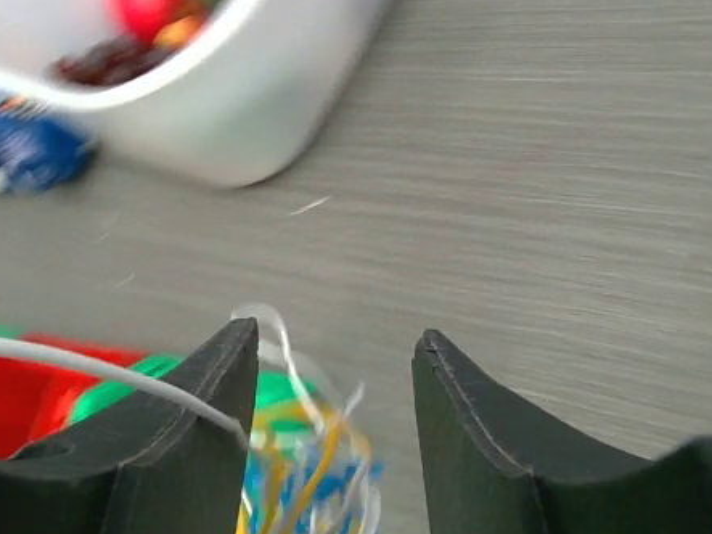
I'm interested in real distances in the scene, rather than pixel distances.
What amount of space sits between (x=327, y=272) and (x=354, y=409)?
0.310 feet

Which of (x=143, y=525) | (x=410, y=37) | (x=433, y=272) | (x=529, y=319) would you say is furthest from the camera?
(x=410, y=37)

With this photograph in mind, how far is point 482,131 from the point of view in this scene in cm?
42.2

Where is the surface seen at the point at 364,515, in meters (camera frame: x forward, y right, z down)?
(0.339, 0.004, 0.134)

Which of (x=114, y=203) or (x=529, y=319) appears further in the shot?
(x=114, y=203)

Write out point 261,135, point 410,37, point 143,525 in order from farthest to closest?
point 410,37, point 261,135, point 143,525

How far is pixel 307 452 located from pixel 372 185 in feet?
0.61

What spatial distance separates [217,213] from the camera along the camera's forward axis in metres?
0.48

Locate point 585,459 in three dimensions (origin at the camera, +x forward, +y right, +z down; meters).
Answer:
(0.075, 0.027, 0.023)

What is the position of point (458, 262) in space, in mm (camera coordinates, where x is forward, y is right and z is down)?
(388, 63, -2)

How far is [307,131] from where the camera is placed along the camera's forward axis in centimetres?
45.3

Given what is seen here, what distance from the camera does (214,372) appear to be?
4.39 inches

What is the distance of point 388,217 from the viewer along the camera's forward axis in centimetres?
42.0

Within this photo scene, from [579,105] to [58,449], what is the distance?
1.297 ft

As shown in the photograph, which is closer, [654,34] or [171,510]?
[171,510]

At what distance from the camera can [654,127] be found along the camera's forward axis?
380 mm

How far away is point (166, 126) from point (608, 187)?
269 mm

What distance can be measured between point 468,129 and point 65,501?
0.41 m

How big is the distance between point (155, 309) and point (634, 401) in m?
0.32

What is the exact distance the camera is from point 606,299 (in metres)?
0.35

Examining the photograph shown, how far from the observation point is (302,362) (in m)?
0.40

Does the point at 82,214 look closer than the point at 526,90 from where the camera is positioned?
No

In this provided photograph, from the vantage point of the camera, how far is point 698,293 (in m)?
0.33
